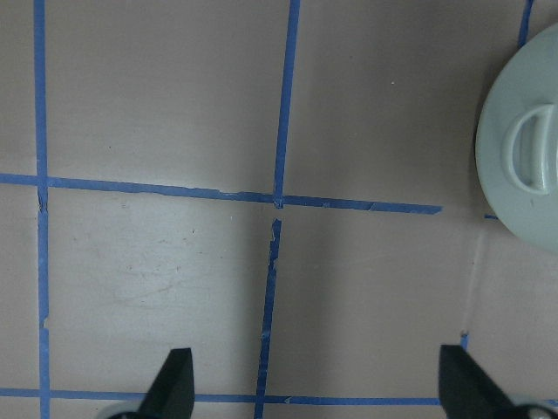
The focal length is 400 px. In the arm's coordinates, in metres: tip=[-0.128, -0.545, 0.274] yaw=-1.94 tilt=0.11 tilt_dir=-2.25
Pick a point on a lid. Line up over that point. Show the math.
Lid: at (518, 124)
Spot straight below the gripper: (267, 227)
Error right in the image ≈ 0.194 m
Error up in the image ≈ 0.098 m
Image right, in the arm's axes = (cos(yaw), sin(yaw)) = (cos(-1.94), sin(-1.94)) = (-0.361, -0.933)
Image up, in the arm's axes = (-sin(yaw), cos(yaw)) = (0.933, -0.361)
Move = error right · image right + error up · image up = 0.194 · (-0.361, -0.933) + 0.098 · (0.933, -0.361) = (0.021, -0.216) m
Goal = tip + move = (-0.128, -0.545) + (0.021, -0.216) = (-0.107, -0.761) m
Distance to move = √(0.021² + (-0.216)²) = 0.217 m
Lined up before moving (within 0.02 m)? 0.217 ≥ 0.02, so no
